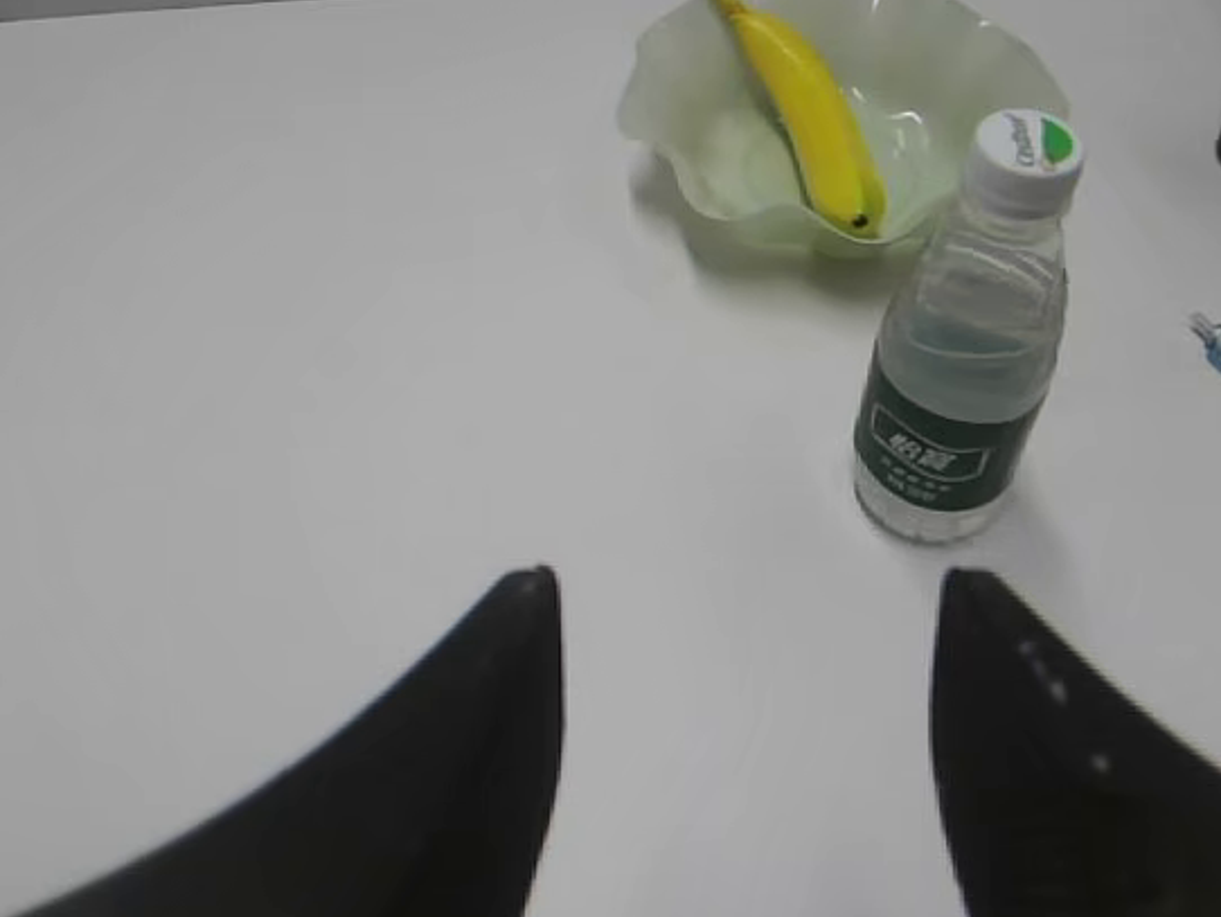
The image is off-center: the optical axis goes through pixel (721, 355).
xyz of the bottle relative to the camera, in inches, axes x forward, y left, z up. (13.6, -3.0, -0.2)
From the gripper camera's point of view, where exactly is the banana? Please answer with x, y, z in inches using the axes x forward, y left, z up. (19.5, -2.1, 3.2)
